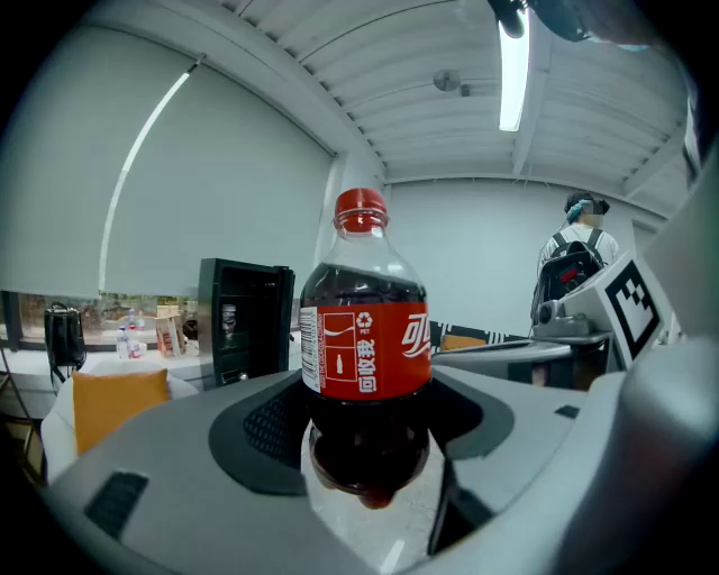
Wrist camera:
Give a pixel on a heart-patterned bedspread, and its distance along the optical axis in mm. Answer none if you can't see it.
none
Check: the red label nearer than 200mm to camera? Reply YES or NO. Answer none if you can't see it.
YES.
